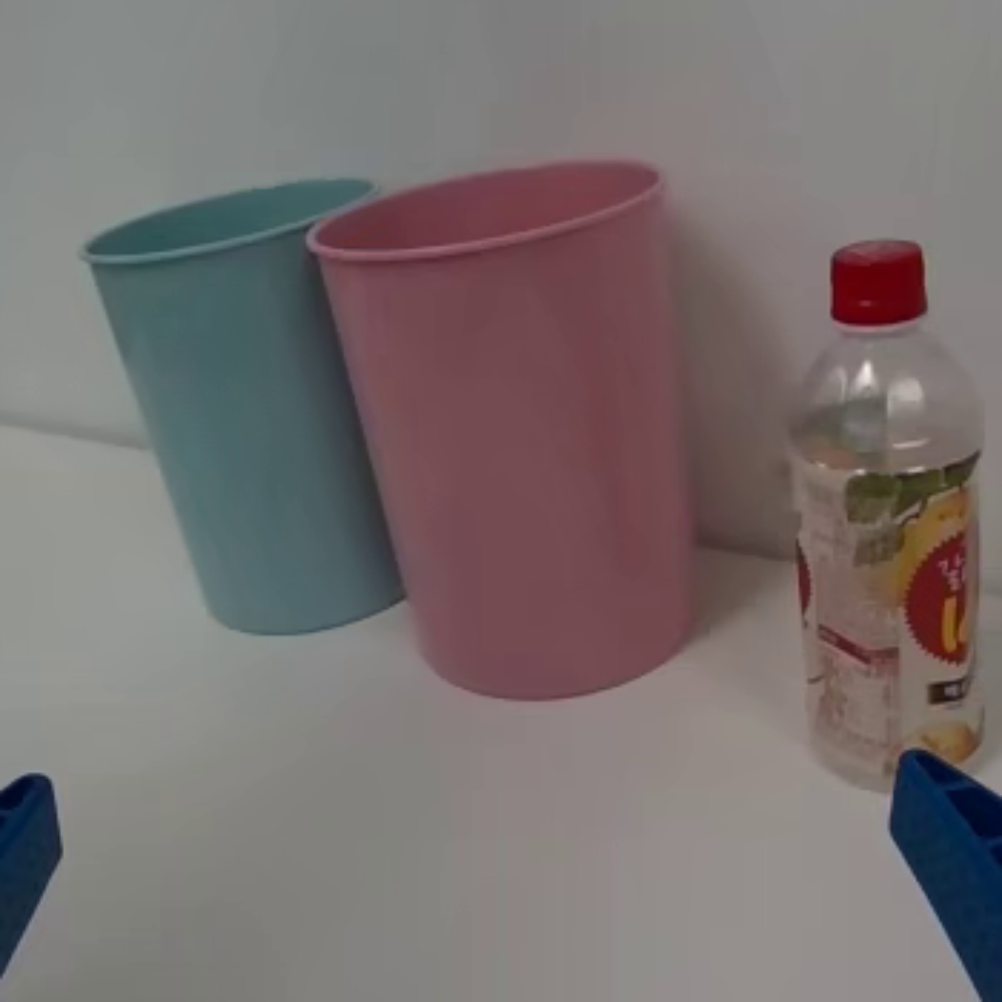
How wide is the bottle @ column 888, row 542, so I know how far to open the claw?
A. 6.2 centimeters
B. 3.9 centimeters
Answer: A
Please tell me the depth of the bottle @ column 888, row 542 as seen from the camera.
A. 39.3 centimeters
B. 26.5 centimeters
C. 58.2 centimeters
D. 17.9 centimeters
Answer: A
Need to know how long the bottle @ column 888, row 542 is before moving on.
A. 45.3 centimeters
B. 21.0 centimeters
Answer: B
